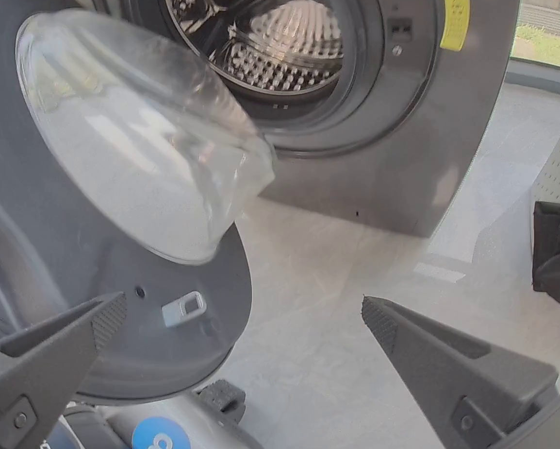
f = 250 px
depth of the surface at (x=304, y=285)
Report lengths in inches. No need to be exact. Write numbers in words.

twenty-three inches

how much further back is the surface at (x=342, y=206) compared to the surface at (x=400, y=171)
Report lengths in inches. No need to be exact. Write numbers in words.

seven inches

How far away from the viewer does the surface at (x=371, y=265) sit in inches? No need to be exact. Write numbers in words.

twenty-two inches

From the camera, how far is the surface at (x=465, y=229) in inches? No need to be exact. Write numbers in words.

twenty-one inches

